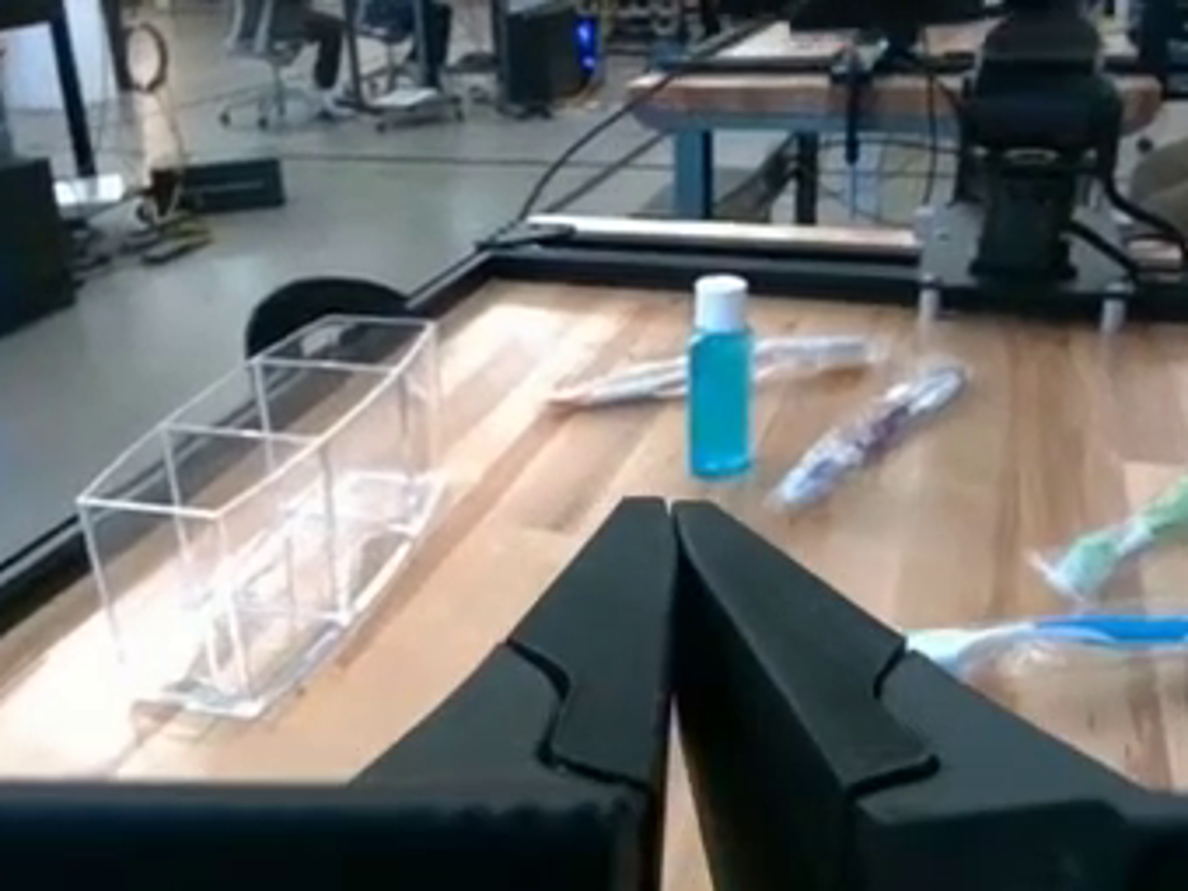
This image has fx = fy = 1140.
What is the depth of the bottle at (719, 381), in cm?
53.3
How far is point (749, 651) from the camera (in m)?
0.077
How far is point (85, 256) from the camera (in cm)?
390.8
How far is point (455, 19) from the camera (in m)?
5.081
